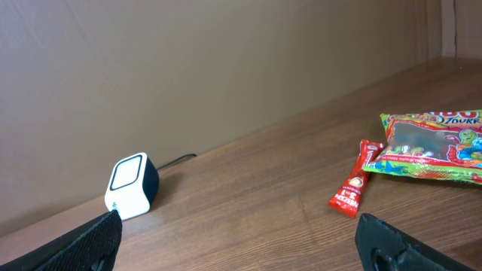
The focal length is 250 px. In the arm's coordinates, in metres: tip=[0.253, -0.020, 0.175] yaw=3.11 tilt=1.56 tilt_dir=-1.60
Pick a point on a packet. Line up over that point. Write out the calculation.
Packet: pixel (432, 150)
Where the gripper would land: below the picture
Gap right in the picture ≈ 0.199 m
Gap up in the picture ≈ 0.201 m
Picture right, in the arm's axes = (cos(yaw), sin(yaw)) = (cos(3.11), sin(3.11)) = (-1.000, 0.032)
Picture up, in the arm's axes = (-sin(yaw), cos(yaw)) = (-0.032, -1.000)
Move = gap right × picture right + gap up × picture up = 0.199 × (-1.000, 0.032) + 0.201 × (-0.032, -1.000) = (-0.205, -0.195) m
Target = tip + move = (0.253, -0.020) + (-0.205, -0.195) = (0.048, -0.215) m
Distance to move = √((-0.205)² + (-0.195)²) = 0.283 m
Lined up before moving (within 0.02 m)? 0.283 ≥ 0.02, so no
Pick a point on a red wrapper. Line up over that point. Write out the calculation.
Red wrapper: pixel (345, 200)
Where the gripper would land: below the picture
Gap right in the picture ≈ 0.075 m
Gap up in the picture ≈ 0.181 m
Picture right, in the arm's axes = (cos(yaw), sin(yaw)) = (cos(3.11), sin(3.11)) = (-1.000, 0.032)
Picture up, in the arm's axes = (-sin(yaw), cos(yaw)) = (-0.032, -1.000)
Move = gap right × picture right + gap up × picture up = 0.075 × (-1.000, 0.032) + 0.181 × (-0.032, -1.000) = (-0.081, -0.179) m
Target = tip + move = (0.253, -0.020) + (-0.081, -0.179) = (0.172, -0.199) m
Distance to move = √((-0.081)² + (-0.179)²) = 0.196 m
Lined up before moving (within 0.02 m)? 0.196 ≥ 0.02, so no
